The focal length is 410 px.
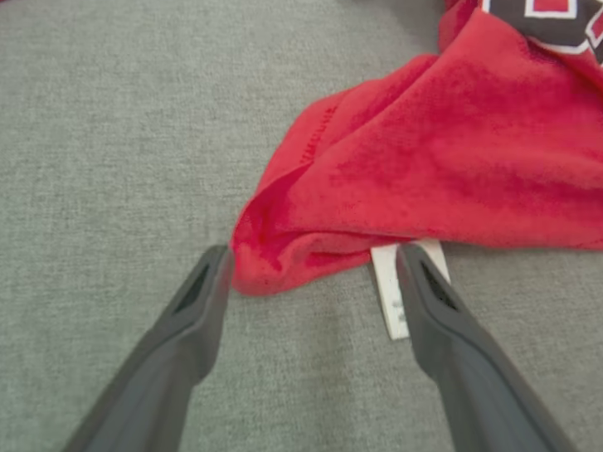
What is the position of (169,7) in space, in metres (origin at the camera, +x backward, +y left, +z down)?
(-0.189, 0.064, -0.106)

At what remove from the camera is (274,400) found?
123 millimetres

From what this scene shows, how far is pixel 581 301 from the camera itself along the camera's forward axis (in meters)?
0.157

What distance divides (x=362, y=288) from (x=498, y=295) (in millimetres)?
52

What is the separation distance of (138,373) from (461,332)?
0.056 metres

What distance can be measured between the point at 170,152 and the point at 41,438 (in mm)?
93

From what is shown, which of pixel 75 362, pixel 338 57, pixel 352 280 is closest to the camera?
pixel 75 362

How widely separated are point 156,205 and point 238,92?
61 mm

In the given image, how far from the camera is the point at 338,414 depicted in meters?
0.124

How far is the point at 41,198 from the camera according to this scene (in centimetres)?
13.1

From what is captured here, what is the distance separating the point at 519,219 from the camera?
151 mm

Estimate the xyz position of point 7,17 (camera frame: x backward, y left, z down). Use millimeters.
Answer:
(-167, 128, -91)

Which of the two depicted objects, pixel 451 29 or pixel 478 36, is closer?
pixel 478 36

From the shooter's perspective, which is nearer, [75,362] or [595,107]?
[75,362]

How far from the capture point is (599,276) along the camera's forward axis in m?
0.162

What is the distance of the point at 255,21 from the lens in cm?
19.5

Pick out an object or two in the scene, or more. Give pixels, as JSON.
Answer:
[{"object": "white label", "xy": [389, 298]}]

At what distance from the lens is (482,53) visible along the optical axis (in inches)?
5.59
